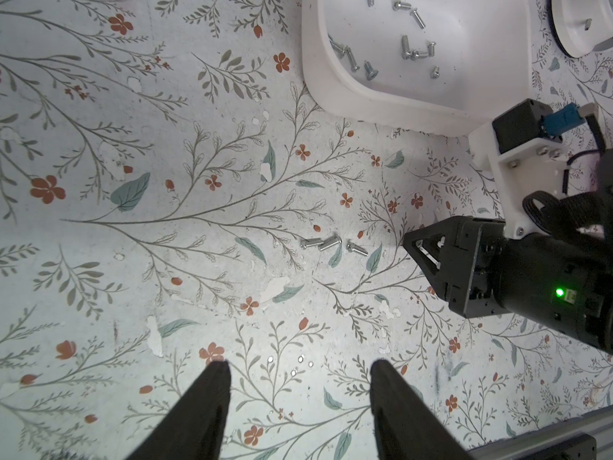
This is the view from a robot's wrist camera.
3D dist point (291, 115) to the box @ (412, 51):
16 cm
